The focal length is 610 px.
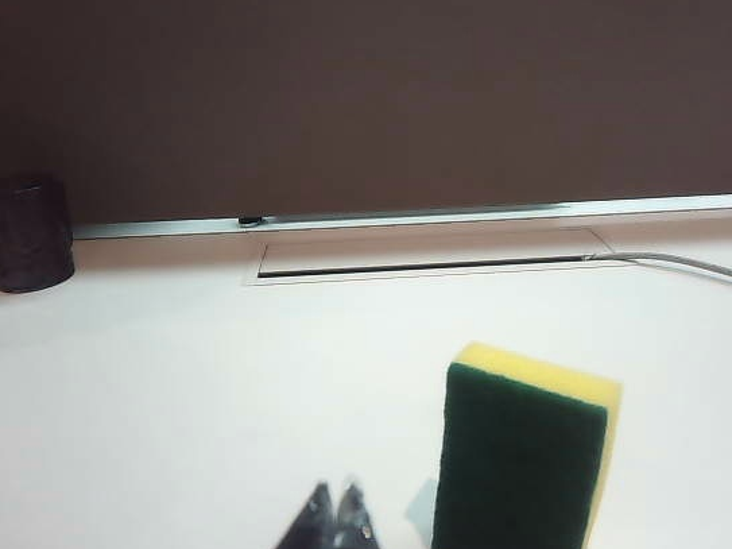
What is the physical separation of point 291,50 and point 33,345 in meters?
0.38

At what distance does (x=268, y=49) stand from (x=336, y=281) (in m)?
0.26

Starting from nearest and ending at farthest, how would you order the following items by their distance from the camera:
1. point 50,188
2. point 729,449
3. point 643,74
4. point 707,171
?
point 729,449 < point 50,188 < point 643,74 < point 707,171

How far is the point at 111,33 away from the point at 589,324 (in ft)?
1.83

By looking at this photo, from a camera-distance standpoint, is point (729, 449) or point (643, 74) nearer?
point (729, 449)

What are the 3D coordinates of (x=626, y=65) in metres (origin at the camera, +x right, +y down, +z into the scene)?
(0.290, -0.233, 0.668)

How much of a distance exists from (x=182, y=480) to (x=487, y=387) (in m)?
0.20

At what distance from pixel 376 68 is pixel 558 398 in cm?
50.5

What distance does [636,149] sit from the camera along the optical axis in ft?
2.34

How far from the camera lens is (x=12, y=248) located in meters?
0.61

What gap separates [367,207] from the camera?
0.75m

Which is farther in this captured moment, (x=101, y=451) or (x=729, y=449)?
(x=101, y=451)

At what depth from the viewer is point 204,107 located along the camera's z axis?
68.8cm

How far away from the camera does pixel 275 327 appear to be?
0.53m

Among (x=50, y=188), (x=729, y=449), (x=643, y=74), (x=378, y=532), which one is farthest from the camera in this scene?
(x=643, y=74)

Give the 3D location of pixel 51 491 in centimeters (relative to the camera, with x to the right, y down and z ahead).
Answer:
(-18.0, 12.5, 36.6)

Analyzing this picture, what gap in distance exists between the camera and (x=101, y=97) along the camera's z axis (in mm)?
682

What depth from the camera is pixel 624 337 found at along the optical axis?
19.10 inches

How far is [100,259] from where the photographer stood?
27.43 inches

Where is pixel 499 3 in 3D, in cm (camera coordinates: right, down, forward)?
(14.1, -28.6, 63.8)

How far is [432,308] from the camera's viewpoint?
21.68 inches

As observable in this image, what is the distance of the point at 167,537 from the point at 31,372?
0.750 ft
